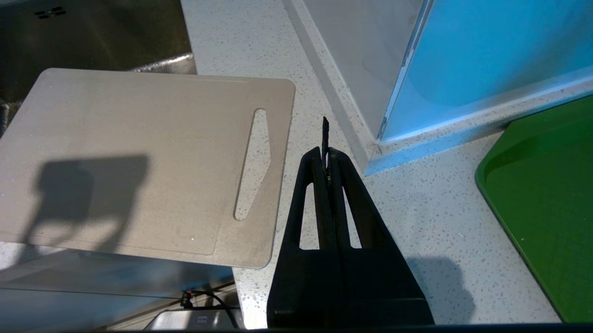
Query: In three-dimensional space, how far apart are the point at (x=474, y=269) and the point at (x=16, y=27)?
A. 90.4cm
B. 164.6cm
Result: A
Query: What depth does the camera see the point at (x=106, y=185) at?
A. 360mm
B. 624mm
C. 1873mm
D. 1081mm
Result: A
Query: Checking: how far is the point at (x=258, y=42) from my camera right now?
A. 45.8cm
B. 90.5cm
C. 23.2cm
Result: A
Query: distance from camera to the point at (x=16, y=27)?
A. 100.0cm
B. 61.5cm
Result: B
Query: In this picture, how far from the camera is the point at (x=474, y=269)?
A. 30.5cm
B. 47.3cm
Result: A
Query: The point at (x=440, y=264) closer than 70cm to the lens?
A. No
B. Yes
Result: B
